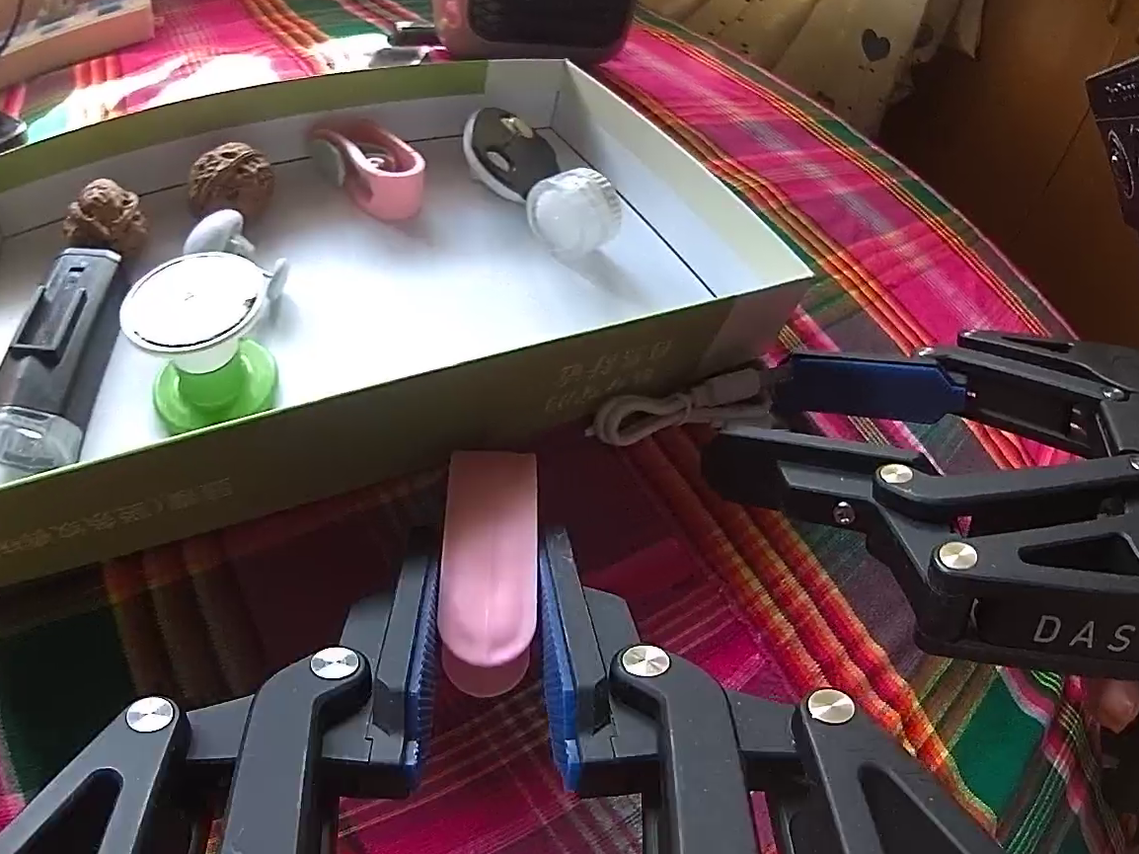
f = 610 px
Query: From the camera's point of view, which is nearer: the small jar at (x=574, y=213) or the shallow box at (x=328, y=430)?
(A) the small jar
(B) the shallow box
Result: B
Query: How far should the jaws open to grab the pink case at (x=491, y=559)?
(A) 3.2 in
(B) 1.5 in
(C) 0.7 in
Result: C
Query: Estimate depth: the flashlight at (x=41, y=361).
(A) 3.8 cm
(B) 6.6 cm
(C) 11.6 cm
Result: C
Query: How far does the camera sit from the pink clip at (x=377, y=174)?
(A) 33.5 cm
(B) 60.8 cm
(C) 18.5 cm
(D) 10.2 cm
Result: C
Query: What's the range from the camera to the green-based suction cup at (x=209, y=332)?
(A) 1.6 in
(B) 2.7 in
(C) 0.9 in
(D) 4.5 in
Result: D
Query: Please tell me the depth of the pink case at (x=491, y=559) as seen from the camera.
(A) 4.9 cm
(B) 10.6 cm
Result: B
